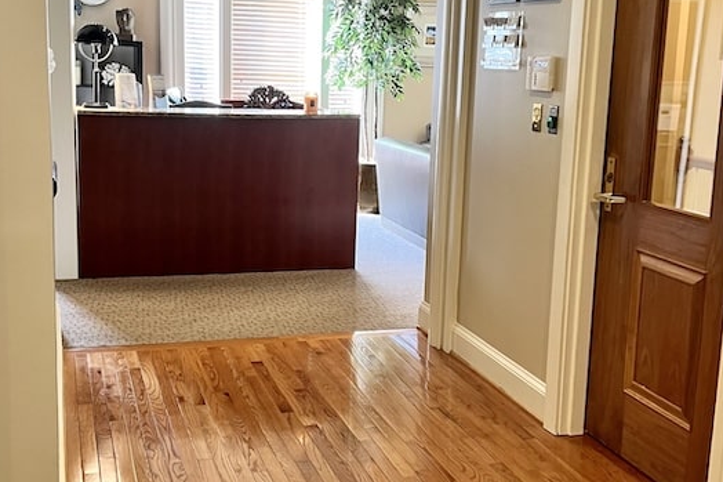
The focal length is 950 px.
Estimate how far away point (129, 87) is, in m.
6.719
